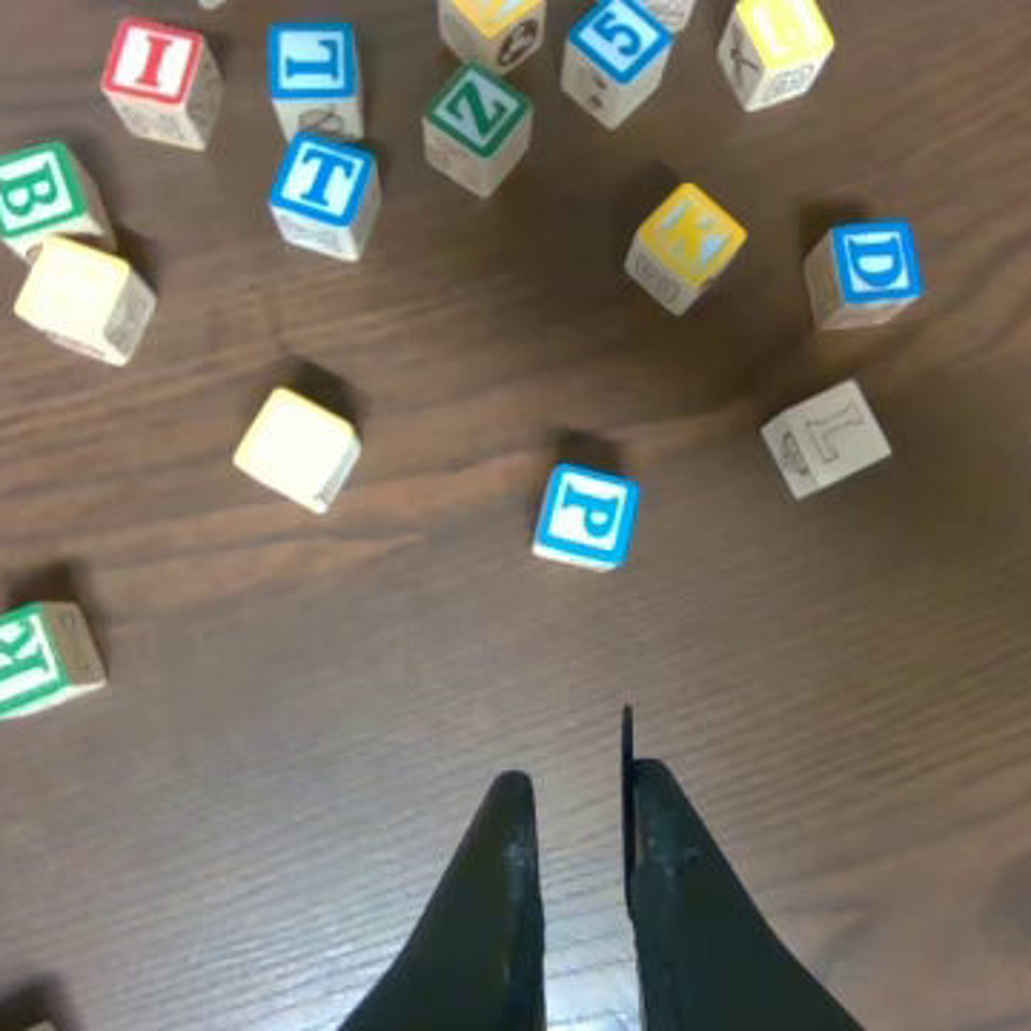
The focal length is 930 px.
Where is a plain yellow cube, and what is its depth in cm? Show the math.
Pixel: (299, 448)
Opposite edges: (254, 425), (347, 475)
Apparent size = √((347 - 254)² + (475 - 425)²) = 106 px
Real size ≈ 3.5 cm
Distance = focal length · real size / apparent size = 930 · 3.5 / 106 = 30.7 cm
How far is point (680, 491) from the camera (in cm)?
35.7
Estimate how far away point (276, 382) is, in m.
0.347
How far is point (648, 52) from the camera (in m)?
0.350
